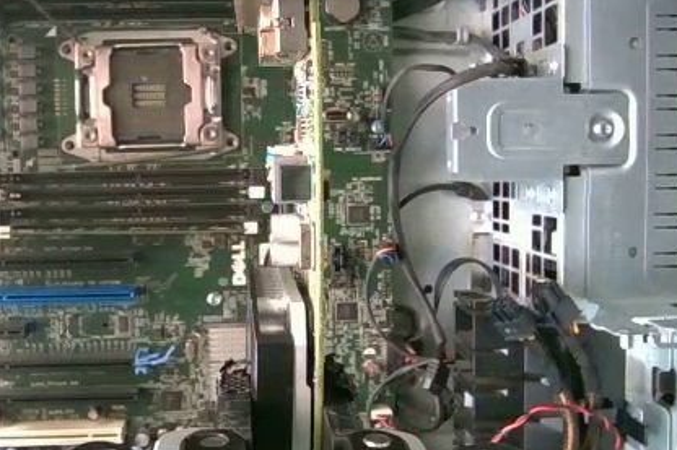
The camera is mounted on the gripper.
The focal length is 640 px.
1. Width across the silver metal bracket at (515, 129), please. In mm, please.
48 mm.
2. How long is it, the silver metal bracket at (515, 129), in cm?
8.6 cm.
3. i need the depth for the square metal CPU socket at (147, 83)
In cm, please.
37.2 cm.
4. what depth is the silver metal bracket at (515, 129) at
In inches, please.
11.9 in.
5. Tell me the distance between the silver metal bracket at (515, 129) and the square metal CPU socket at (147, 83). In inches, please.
7.9 in.
